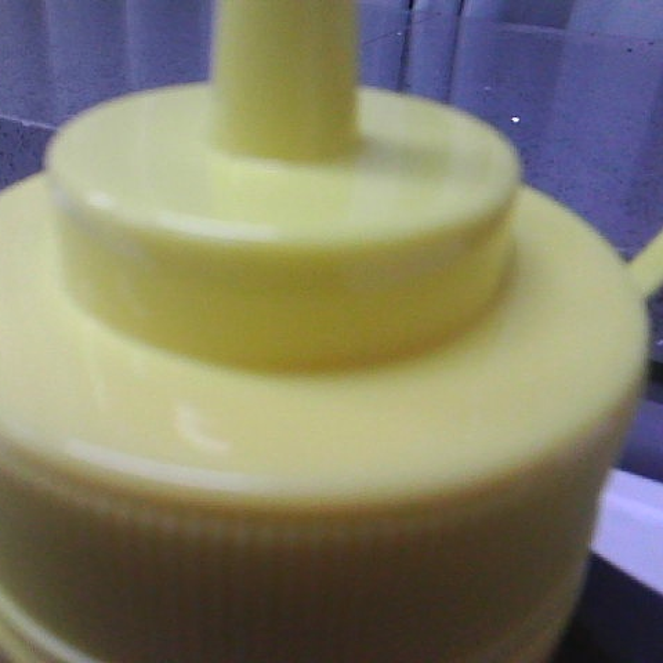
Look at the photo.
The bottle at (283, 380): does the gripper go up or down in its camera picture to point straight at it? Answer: up
